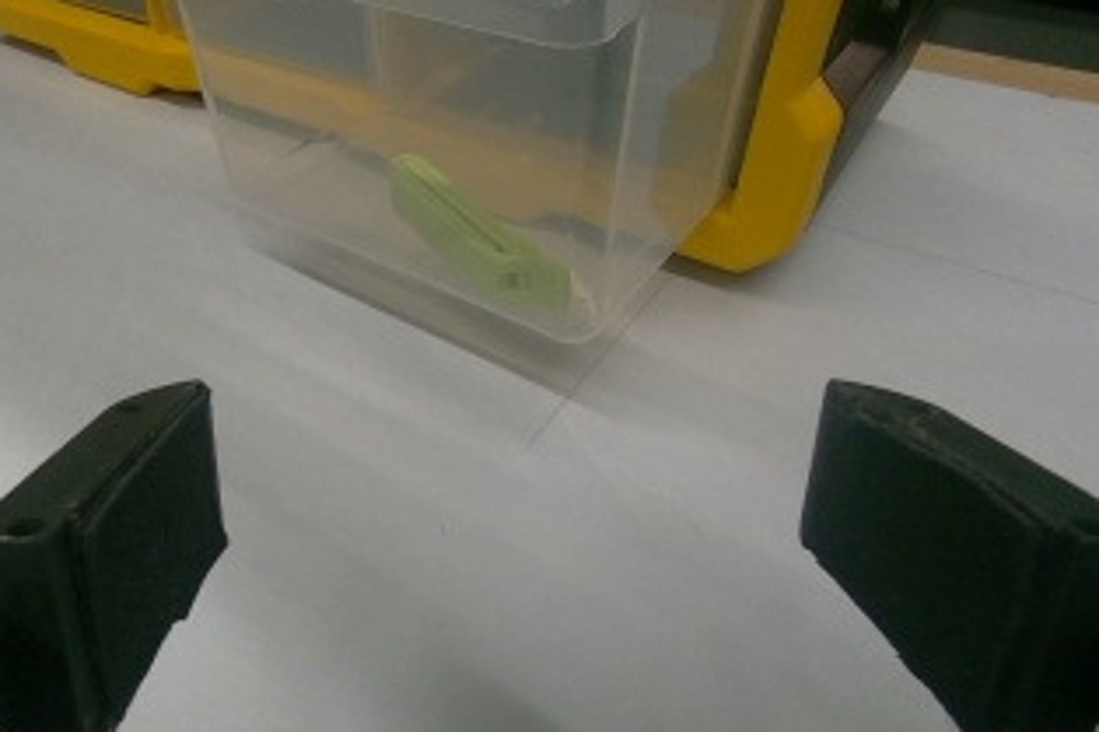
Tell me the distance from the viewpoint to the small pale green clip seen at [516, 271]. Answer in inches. The small pale green clip seen at [516, 271] sits about 6.3 inches away.
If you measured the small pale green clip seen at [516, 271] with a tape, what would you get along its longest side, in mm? I make the small pale green clip seen at [516, 271] about 45 millimetres.
